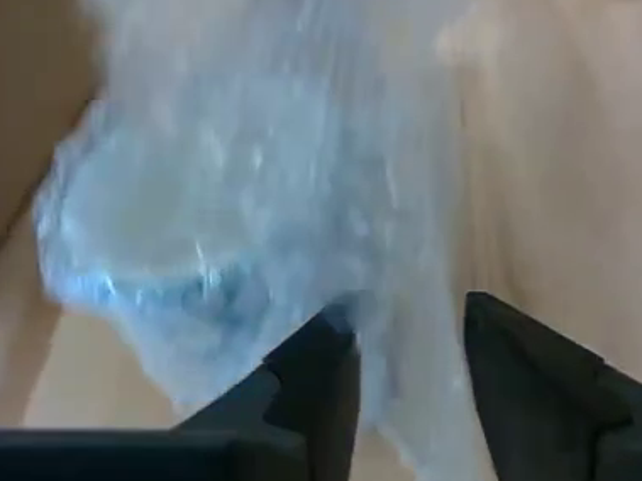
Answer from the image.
**Question:** What distance is there between the point at (608, 27) and the bubble wrap at (409, 368) (mm)? Number only.
**Answer:** 226

**Question:** What is the distance between the camera and the bubble wrap at (409, 368) (mm)? Number only.
**Answer:** 211

**Question:** What's the as-the-crow-flies distance from the point at (139, 348) to the point at (515, 100) (mm)? Number only.
**Answer:** 221

**Question:** Can you tell how far the point at (29, 407) is from the camera (mm)? Number only.
**Answer:** 257

**Question:** How much larger is the depth of the point at (139, 348) than that of the point at (592, 376) (mm)? Number only.
**Answer:** 184

